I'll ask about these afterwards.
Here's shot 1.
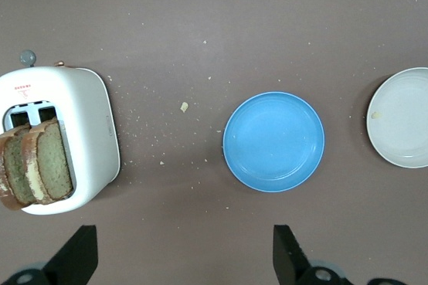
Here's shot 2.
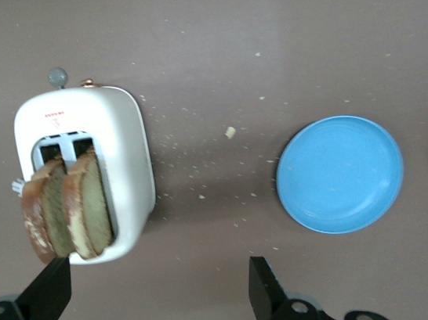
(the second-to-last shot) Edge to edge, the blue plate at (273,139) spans one hundred ninety-nine millimetres.
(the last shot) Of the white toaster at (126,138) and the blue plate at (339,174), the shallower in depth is the white toaster.
